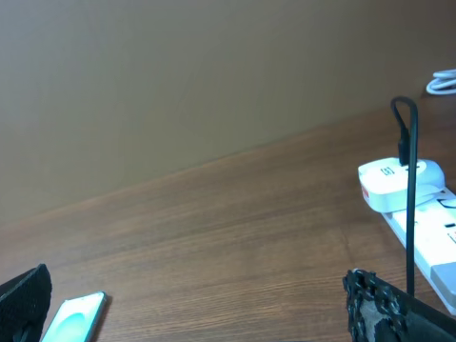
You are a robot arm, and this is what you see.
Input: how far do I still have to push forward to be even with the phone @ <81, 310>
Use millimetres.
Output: 198 millimetres
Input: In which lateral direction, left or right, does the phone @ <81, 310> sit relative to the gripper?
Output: left
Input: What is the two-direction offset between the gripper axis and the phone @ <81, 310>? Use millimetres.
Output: left by 146 millimetres, down by 240 millimetres
